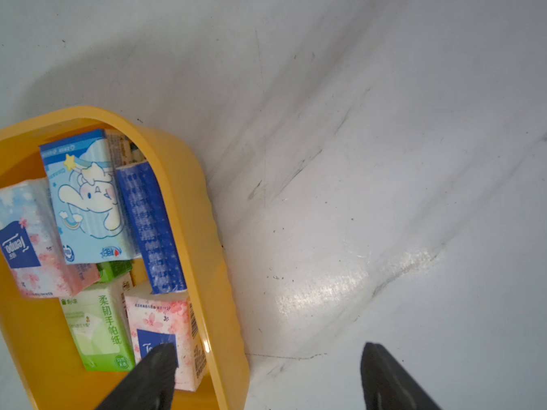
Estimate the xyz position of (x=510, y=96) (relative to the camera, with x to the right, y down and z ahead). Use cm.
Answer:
(12.8, -5.5, 14.9)

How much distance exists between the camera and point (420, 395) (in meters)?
0.073

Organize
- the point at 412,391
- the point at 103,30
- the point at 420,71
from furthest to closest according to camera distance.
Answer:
1. the point at 103,30
2. the point at 420,71
3. the point at 412,391

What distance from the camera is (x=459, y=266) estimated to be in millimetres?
174

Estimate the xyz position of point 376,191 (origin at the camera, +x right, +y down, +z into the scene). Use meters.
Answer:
(0.065, -0.008, 0.175)

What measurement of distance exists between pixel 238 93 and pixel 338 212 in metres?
0.100

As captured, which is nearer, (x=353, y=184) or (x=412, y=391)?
(x=412, y=391)

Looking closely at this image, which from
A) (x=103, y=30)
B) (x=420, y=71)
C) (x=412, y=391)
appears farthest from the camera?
(x=103, y=30)

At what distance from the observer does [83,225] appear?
0.522 ft

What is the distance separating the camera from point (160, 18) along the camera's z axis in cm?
18.0

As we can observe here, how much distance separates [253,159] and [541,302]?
0.197 m

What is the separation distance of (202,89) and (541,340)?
0.869ft

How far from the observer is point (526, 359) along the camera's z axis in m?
0.178

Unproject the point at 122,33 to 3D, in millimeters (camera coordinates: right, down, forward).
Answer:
(-106, -112, 189)

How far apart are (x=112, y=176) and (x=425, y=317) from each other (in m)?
0.216

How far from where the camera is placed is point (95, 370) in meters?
0.231

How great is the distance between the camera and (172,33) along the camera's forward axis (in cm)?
18.1

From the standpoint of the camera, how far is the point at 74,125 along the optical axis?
0.490 feet

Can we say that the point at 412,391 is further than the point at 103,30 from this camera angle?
No

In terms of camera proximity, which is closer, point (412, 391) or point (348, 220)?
point (412, 391)

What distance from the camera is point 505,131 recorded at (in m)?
0.153

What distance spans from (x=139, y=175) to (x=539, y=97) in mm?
219

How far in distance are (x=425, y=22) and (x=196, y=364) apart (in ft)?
0.855
